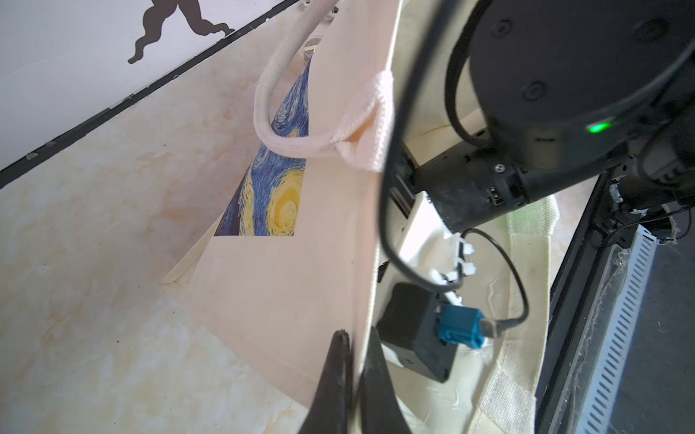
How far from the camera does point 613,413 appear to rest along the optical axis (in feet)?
1.090

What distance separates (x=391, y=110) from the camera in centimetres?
8.0

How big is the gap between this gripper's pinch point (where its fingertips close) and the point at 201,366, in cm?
30.0

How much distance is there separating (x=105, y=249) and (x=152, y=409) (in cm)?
19.8

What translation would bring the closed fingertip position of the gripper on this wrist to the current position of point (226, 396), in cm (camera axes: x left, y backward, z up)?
(14.7, -19.4, -16.1)

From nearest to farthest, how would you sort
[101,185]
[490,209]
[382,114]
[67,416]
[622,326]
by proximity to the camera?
1. [382,114]
2. [490,209]
3. [67,416]
4. [101,185]
5. [622,326]

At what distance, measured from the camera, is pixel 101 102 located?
393mm

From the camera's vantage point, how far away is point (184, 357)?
0.296 m

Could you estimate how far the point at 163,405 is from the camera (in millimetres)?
279

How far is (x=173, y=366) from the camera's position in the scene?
29.2 centimetres

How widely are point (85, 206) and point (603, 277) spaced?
2.606ft

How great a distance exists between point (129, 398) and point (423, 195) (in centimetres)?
38.7

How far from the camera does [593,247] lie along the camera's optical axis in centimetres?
41.4

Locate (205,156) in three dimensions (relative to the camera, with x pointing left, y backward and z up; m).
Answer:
(0.228, -0.383, 0.078)

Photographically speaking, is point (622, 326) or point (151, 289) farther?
point (622, 326)

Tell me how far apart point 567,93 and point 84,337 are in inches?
18.90

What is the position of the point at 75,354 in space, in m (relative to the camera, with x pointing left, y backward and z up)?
(0.322, -0.283, -0.161)

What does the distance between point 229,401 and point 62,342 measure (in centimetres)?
20.7

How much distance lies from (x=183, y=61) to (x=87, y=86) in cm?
14.8

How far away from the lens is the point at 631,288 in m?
0.394

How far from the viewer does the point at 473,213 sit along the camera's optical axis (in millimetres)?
162

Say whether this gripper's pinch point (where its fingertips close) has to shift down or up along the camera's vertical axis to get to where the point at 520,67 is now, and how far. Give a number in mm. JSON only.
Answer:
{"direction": "up", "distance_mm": 100}

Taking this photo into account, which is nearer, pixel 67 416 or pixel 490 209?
pixel 490 209

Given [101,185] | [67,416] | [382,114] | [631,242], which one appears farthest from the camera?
[631,242]

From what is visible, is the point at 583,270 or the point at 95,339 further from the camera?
the point at 583,270

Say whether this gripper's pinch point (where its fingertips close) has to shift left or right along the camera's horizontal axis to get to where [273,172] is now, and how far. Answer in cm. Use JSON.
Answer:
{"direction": "left", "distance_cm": 5.4}

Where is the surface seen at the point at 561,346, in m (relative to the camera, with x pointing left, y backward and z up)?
(-0.309, -0.353, -0.189)
